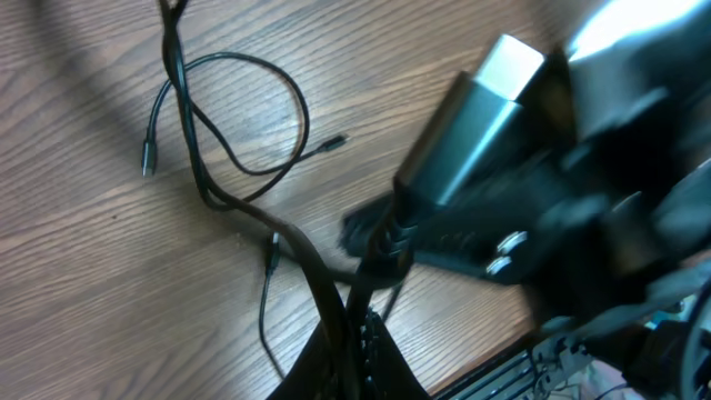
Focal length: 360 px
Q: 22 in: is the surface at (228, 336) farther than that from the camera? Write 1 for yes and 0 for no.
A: 0
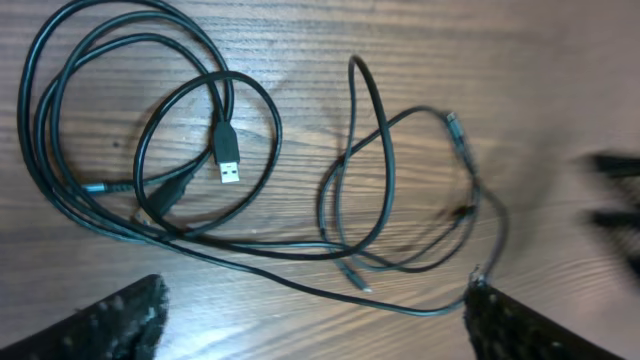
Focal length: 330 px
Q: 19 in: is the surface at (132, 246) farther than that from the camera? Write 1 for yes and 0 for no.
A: 0
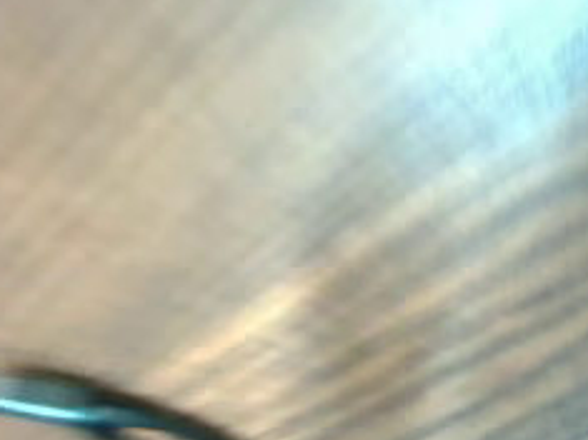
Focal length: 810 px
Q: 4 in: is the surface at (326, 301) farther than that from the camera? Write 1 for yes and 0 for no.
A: 1
